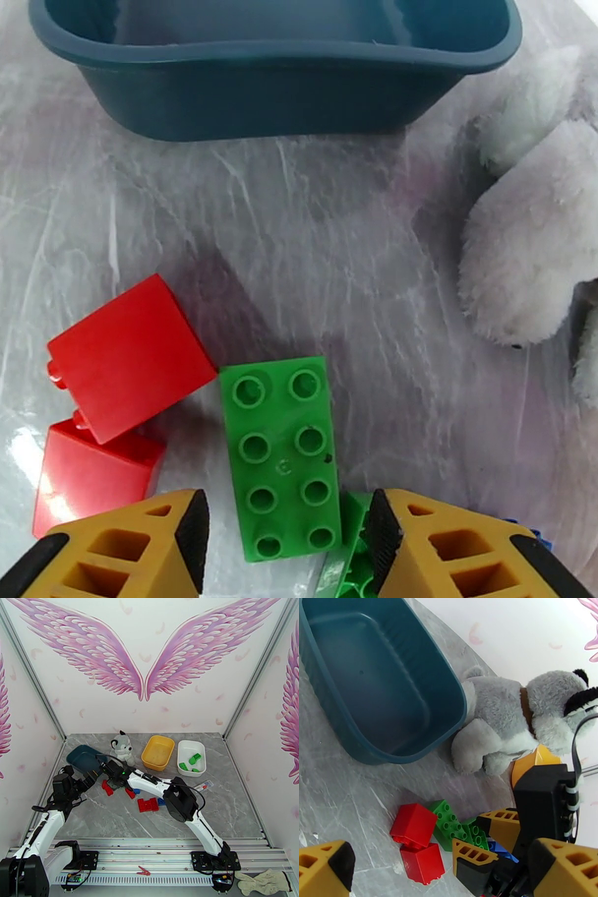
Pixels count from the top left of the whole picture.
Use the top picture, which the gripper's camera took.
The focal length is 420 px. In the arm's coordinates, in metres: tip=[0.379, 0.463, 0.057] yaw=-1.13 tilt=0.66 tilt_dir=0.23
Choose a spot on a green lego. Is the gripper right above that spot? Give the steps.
Green lego: pixel (283, 457)
Going straight down, the gripper lands at: (282, 484)
Error right in the image: about 0.000 m
Error up in the image: about 0.008 m
Image right, in the arm's axes = (cos(yaw), sin(yaw)) = (cos(-1.13), sin(-1.13)) = (0.427, -0.904)
Image up, in the arm's axes = (-sin(yaw), cos(yaw)) = (0.904, 0.427)
Move = error right * image right + error up * image up = 0.000 * (0.427, -0.904) + 0.008 * (0.904, 0.427) = (0.007, 0.003) m
New position = tip + move = (0.379, 0.463) + (0.007, 0.003) = (0.386, 0.466) m
Length of the move = sqrt(0.007^2 + 0.003^2) = 0.008 m
Lined up (within 0.02 m)? 0.008 < 0.02, so yes
